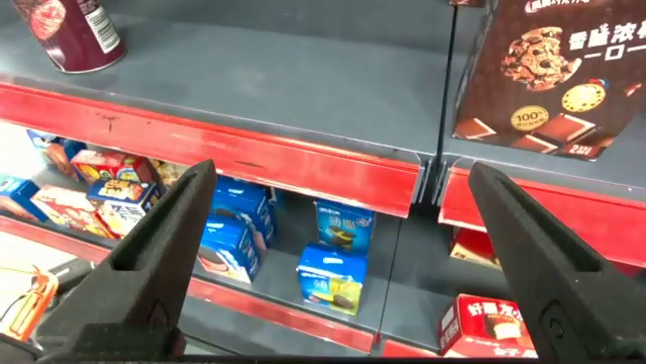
distance from camera to the lower-shelf packs at x=333, y=273?
~49.2 cm

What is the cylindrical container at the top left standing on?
The upper shelf

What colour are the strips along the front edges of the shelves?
Red

How much distance lies between the point at x=257, y=339 and the lower-shelf packs at x=333, y=273, point to point?
~31.8 cm

What is the distance between the camera and the point at x=375, y=93?
~27.0 cm

Depth reading at the point at x=622, y=83?
~16.9 cm

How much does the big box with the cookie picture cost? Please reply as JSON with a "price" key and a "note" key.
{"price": null, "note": "The price can't be told from the photo."}

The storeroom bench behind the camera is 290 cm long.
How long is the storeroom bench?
The storeroom bench is 290 cm long.

